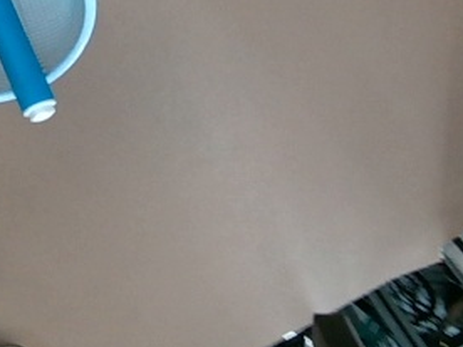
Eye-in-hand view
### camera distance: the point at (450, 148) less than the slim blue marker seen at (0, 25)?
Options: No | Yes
No

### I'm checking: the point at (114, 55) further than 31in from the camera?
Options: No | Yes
No

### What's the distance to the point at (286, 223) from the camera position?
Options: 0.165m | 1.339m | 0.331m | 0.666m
0.666m

